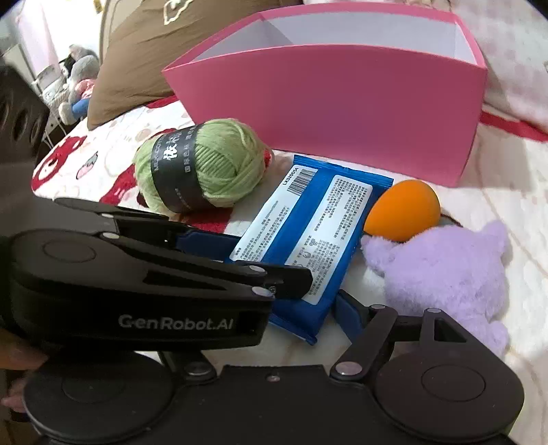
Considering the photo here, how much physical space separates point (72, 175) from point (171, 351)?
1.774ft

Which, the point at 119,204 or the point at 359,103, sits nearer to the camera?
the point at 359,103

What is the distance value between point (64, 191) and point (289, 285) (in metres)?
0.493

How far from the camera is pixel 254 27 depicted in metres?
0.276

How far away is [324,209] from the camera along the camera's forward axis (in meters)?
0.164

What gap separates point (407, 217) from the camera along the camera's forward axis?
13.7cm

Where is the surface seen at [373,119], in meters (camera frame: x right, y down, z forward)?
(0.071, -0.083, 0.156)

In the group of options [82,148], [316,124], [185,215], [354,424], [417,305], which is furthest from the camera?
[82,148]

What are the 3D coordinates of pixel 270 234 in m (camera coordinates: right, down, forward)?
(-0.001, -0.002, 0.166)

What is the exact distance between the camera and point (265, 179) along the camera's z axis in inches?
8.85

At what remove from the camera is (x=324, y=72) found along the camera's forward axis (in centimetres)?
14.2

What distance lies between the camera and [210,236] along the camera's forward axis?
0.167m

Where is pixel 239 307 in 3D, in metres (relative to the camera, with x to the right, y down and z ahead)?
(-0.010, 0.021, 0.074)

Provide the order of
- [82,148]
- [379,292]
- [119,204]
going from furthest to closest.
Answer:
1. [82,148]
2. [119,204]
3. [379,292]

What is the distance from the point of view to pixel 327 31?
0.258 meters

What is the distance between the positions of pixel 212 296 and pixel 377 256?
11.2cm

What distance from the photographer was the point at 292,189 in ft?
0.583

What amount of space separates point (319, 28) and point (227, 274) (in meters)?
0.353

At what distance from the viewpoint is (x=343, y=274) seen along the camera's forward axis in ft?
0.471

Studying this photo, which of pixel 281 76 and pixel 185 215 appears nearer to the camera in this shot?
pixel 281 76

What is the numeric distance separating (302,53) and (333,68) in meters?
0.022

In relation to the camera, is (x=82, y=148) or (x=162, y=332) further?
(x=82, y=148)

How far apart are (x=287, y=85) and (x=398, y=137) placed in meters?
0.090
